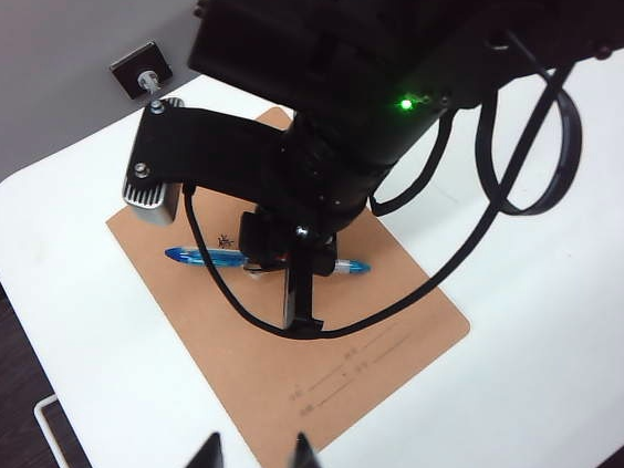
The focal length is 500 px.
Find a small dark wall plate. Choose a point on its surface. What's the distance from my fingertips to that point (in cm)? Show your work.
Where the fingertips would meet: pixel (256, 452), depth ~ 9.5 cm
Small dark wall plate: pixel (143, 68), depth ~ 87.9 cm
Ahead = object depth - fingertip depth = 87.9 - 9.5 = 78.4 cm
Right of the fingertips ~ -27.4 cm
Down from the fingertips ~ -35.7 cm
Distance = sqrt(ahead**2 + right**2 + down**2) = sqrt(78.4**2 + (-27.4)**2 + (-35.7)**2) = 90.4 cm
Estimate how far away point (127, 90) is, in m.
0.90
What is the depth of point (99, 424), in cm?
37.7
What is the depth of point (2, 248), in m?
0.44
